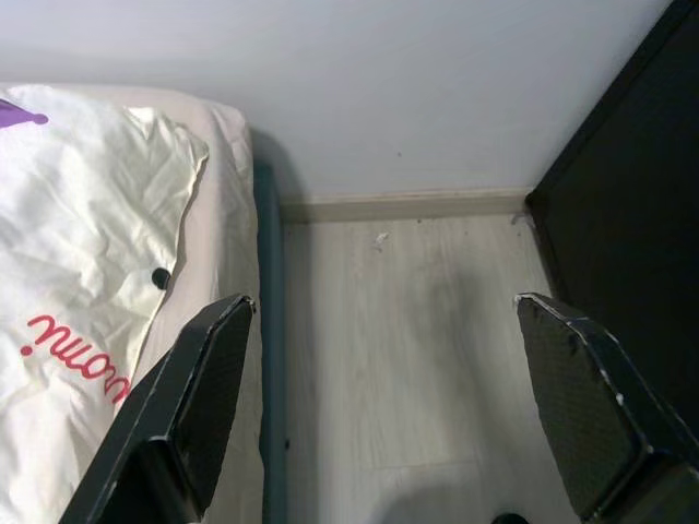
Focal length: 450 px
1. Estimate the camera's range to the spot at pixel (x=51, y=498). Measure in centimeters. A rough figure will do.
32 centimeters
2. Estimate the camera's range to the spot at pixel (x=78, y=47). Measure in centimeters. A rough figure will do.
52 centimeters
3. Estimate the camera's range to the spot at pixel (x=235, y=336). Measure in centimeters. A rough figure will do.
10 centimeters
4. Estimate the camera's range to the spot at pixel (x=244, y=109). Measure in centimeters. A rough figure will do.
63 centimeters
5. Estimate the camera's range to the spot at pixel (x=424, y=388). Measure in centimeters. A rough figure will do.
78 centimeters
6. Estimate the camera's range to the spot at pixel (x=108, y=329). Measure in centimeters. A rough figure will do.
37 centimeters
